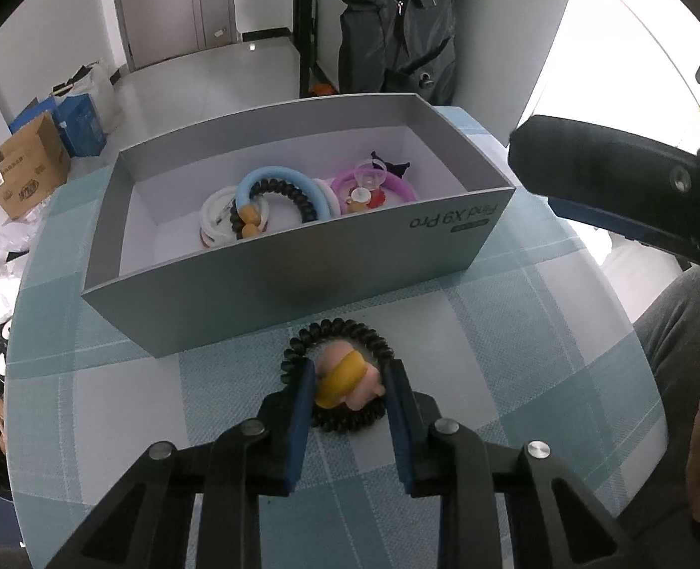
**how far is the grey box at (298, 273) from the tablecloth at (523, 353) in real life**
0.123 meters

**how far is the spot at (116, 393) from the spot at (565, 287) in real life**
0.271 meters

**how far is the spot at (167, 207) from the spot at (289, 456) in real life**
0.164 meters

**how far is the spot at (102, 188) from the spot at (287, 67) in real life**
1.549 meters

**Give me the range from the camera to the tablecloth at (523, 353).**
0.144 meters

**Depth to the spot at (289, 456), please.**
0.067 meters

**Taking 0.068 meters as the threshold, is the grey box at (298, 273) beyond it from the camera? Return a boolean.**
true

